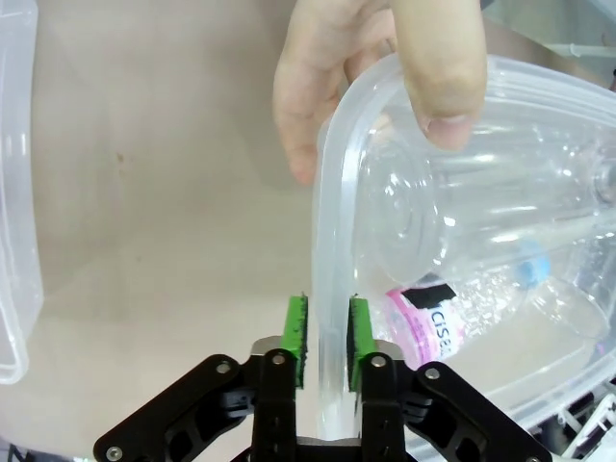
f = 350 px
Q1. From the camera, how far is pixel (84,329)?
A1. around 30.0 cm

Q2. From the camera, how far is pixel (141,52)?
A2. around 22.9 cm

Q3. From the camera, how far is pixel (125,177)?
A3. around 26.3 cm

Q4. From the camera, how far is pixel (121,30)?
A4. around 21.7 cm

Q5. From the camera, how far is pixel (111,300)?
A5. around 29.7 cm

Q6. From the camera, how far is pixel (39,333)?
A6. around 28.9 cm

